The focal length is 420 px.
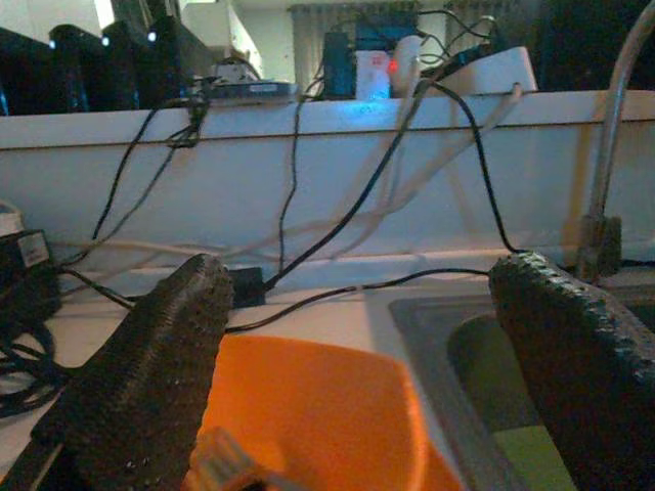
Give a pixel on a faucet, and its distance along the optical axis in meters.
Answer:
(614, 134), 0.464 meters

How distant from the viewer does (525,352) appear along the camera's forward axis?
0.09 meters

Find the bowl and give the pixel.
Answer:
[308,410]

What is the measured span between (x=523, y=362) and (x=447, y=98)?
1.464 feet

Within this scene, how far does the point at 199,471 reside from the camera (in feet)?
0.79

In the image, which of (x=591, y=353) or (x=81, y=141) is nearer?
(x=591, y=353)

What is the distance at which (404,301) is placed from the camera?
497mm

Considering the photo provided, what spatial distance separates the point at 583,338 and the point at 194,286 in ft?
0.23

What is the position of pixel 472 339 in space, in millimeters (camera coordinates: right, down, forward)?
(154, 104, 453)

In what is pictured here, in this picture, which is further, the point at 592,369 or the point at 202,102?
the point at 202,102

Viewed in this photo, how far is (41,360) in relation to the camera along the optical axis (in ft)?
1.18

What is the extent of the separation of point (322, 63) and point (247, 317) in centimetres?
33.8

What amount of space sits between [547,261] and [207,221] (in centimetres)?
47.1

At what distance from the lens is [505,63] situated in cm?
45.9

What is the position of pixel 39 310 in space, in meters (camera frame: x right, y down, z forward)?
(-0.335, 0.076, 0.468)

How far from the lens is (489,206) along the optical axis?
0.53 metres

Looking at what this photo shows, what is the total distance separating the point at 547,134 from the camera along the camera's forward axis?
502mm

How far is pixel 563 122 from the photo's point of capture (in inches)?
19.38

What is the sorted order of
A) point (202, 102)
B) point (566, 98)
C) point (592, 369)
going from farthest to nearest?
point (566, 98) > point (202, 102) > point (592, 369)
